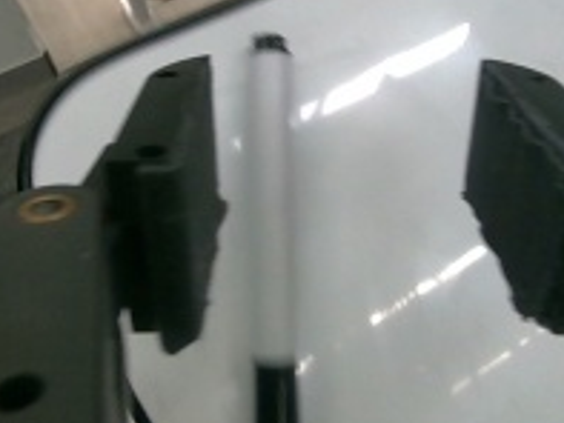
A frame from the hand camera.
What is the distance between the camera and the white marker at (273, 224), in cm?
15.4 cm from the camera.

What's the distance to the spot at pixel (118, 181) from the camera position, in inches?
It's 3.4 in away.

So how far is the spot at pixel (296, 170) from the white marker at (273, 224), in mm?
Around 15 mm.

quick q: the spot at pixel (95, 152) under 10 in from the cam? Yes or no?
yes

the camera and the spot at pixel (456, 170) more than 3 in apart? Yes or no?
yes

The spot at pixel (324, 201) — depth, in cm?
Roughly 15.8 cm.

